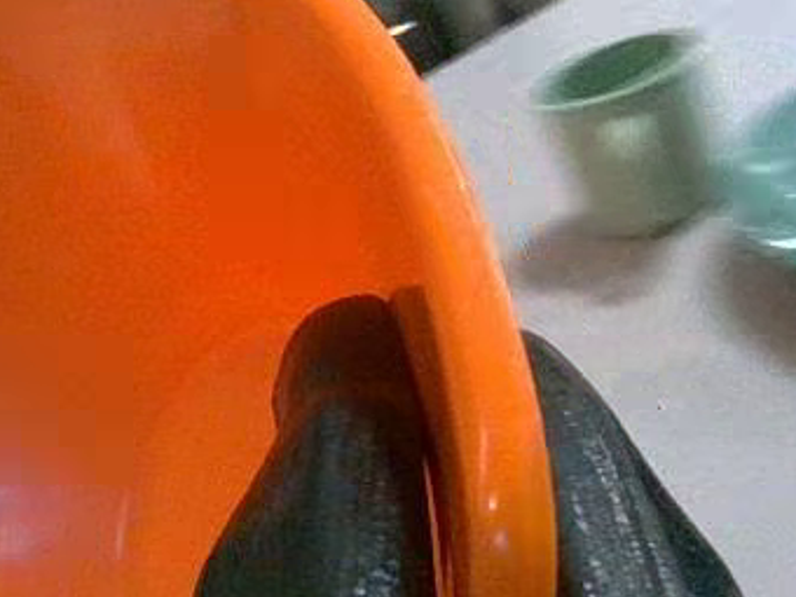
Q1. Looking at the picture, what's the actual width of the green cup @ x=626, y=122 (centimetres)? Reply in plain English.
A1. The breadth of the green cup @ x=626, y=122 is about 6.8 cm.

